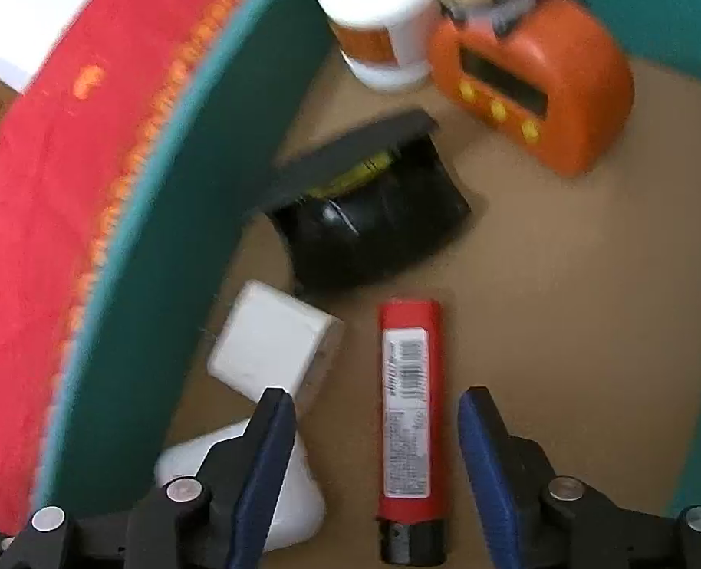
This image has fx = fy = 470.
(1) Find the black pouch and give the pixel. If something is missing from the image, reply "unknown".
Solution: 370,217
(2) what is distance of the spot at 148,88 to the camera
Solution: Roughly 0.231m from the viewpoint.
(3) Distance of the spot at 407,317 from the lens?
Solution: 0.144m or so.
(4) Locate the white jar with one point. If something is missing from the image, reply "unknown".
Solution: 378,10
